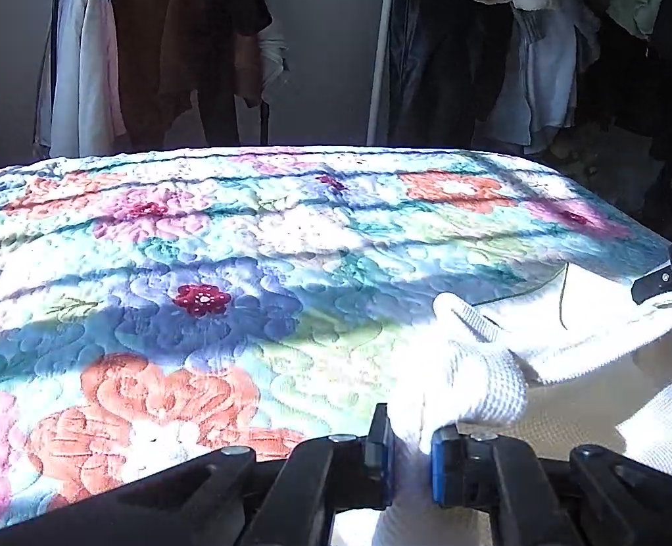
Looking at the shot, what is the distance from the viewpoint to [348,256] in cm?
48.1

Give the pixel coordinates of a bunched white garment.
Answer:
[471, 377]

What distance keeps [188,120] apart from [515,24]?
830 mm

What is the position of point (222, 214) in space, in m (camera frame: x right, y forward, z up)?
(-0.130, 0.551, 0.067)

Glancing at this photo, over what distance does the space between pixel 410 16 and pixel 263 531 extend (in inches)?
46.21

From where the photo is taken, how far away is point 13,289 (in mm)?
390

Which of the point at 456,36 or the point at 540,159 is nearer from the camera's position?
the point at 456,36

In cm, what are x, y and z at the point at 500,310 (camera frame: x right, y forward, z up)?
(13.7, 39.6, -3.1)

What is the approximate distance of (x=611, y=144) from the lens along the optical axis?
1.442 metres

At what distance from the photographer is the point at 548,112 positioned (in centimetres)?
120.9

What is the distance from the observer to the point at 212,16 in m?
0.923

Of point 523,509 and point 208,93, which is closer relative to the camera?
point 523,509

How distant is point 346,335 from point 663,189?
71.87 inches

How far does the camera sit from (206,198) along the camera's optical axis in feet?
1.923

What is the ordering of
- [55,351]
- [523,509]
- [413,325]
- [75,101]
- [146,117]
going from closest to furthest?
[523,509] → [55,351] → [413,325] → [75,101] → [146,117]

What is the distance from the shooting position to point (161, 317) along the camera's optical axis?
1.206 ft

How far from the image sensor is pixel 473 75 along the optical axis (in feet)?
3.581

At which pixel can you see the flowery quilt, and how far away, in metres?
[191,302], 0.390 metres

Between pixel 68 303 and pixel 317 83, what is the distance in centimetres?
92.8
